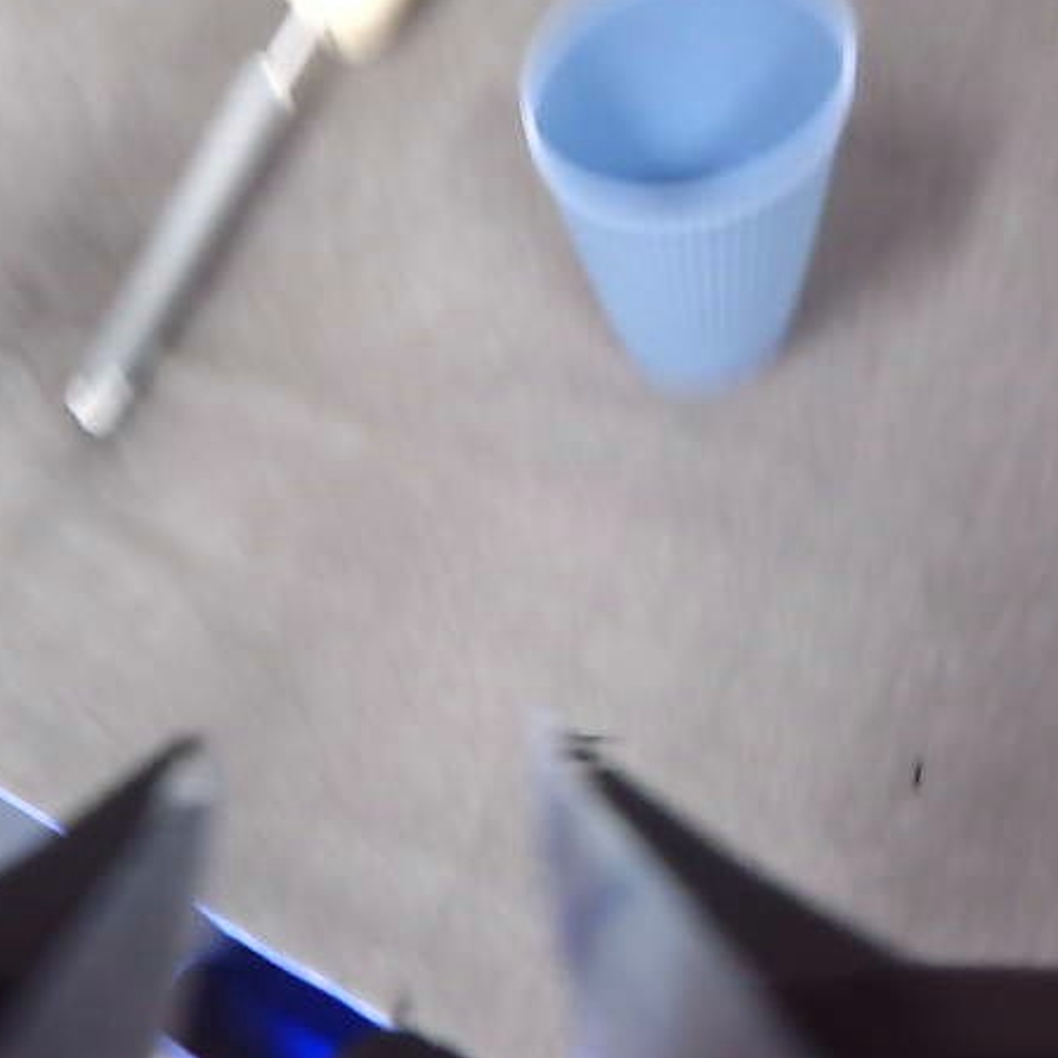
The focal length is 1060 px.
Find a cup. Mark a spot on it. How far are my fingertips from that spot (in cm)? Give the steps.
Where the fingertips would meet: pixel (379, 757), depth ≈ 13.4 cm
Cup: pixel (683, 107), depth ≈ 31.4 cm
Forward = object depth − fingertip depth = 31.4 − 13.4 = 18.0 cm
Right of the fingertips ≈ 8.9 cm
Down from the fingertips ≈ -15.7 cm
Distance = √(forward² + right² + down²) = √(18.0² + 8.9² + (-15.7)²) = 25.5 cm
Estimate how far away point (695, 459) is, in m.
0.353
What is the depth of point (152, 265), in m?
0.445
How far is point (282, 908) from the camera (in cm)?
34.7
